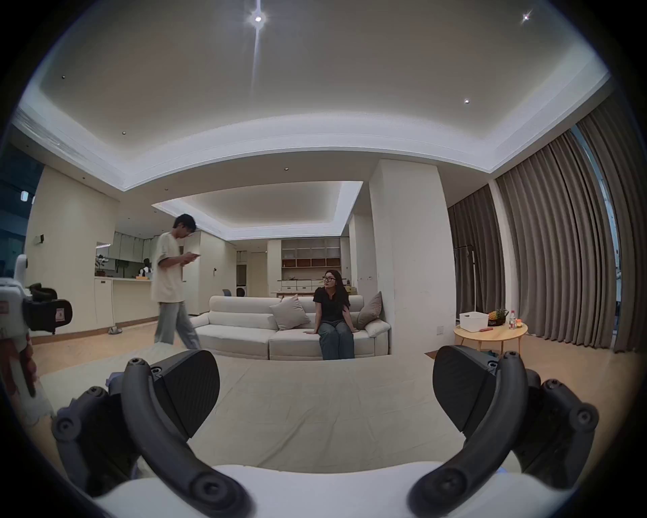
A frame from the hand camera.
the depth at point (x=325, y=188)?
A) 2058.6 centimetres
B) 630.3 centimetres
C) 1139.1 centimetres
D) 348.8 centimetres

D

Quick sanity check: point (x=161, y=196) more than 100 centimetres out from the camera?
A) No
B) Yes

B

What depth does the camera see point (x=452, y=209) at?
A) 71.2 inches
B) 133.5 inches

B

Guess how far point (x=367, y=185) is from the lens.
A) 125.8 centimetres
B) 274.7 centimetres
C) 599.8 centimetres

B

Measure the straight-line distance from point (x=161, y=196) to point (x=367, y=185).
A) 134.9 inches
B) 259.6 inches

A

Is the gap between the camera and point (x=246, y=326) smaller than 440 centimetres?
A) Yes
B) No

A

